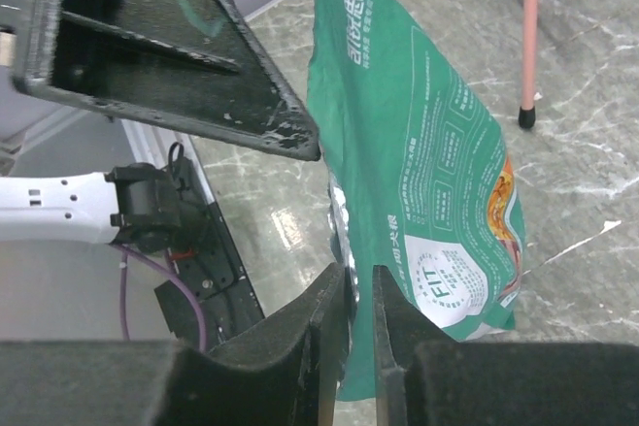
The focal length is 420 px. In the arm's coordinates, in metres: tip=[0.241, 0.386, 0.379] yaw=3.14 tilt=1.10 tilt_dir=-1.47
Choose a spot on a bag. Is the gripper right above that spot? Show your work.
Bag: pixel (372, 42)
Where the gripper would land: (434, 301)
Error right in the image: about -0.001 m
Error up in the image: about 0.117 m
Image right, in the arm's axes = (cos(yaw), sin(yaw)) = (cos(3.14), sin(3.14)) = (-1.000, 0.002)
Image up, in the arm's axes = (-sin(yaw), cos(yaw)) = (-0.002, -1.000)
Move = error right * image right + error up * image up = -0.001 * (-1.000, 0.002) + 0.117 * (-0.002, -1.000) = (0.001, -0.117) m
Target = tip + move = (0.241, 0.386) + (0.001, -0.117) = (0.242, 0.269) m
Distance to move = sqrt(0.001^2 + (-0.117)^2) = 0.117 m
Lined up (within 0.02 m)? 0.117 >= 0.02, so no
